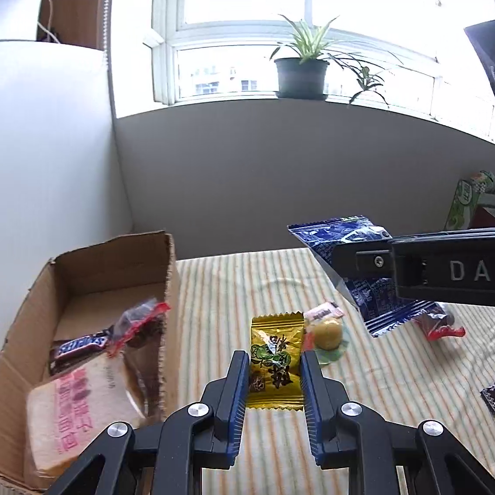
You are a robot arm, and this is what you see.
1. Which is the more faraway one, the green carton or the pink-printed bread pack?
green carton
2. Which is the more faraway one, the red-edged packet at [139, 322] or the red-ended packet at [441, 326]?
red-ended packet
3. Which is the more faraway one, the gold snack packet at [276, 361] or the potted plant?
potted plant
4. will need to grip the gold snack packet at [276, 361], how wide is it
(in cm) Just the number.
2.0
